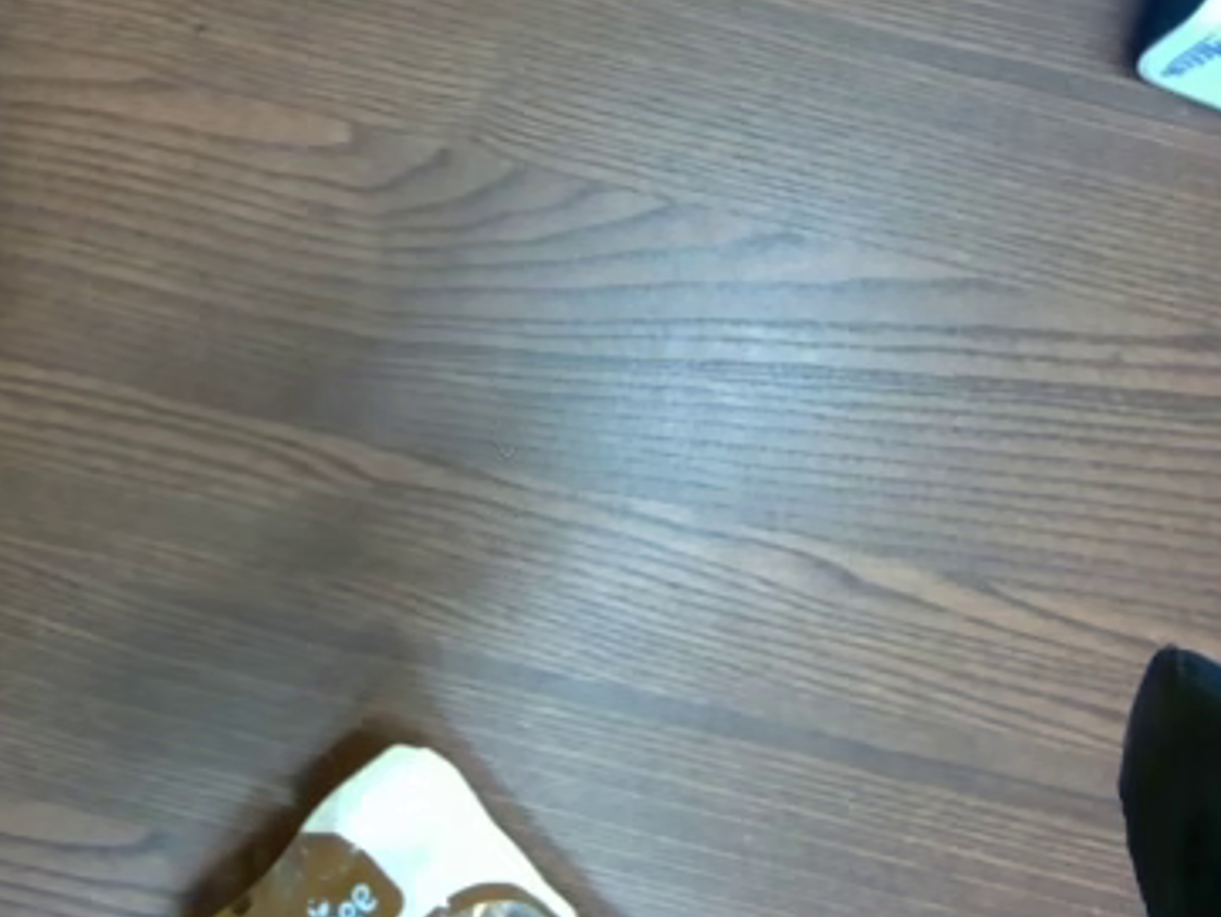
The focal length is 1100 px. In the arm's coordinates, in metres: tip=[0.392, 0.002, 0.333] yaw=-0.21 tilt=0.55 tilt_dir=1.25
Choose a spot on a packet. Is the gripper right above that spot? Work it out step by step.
Packet: pixel (400, 861)
Where the gripper would land: (466, 486)
Gap right in the image ≈ -0.023 m
Gap up in the image ≈ -0.134 m
Image right, in the arm's axes = (cos(yaw), sin(yaw)) = (cos(-0.21), sin(-0.21)) = (0.978, -0.208)
Image up, in the arm's axes = (-sin(yaw), cos(yaw)) = (0.208, 0.978)
Move = gap right × image right + gap up × image up = -0.023 × (0.978, -0.208) + (-0.134) × (0.208, 0.978) = (-0.050, -0.126) m
Target = tip + move = (0.392, 0.002) + (-0.050, -0.126) = (0.342, -0.124) m
Length of the move = √((-0.050)² + (-0.126)²) = 0.136 m
Lined up (within 0.02 m)? 0.136 ≥ 0.02, so no
